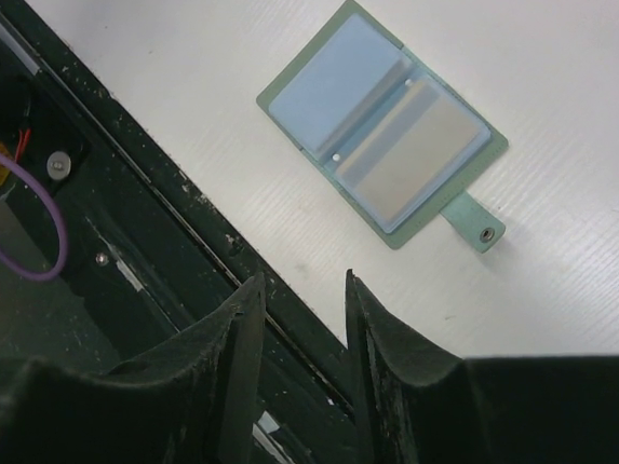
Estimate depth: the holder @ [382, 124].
About 29.2 cm from the camera.
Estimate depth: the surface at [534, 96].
About 26.6 cm from the camera.
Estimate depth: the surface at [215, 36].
About 35.2 cm from the camera.
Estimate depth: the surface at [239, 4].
About 34.4 cm from the camera.
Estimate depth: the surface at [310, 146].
About 30.9 cm from the camera.
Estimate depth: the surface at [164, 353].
About 8.5 cm from the camera.
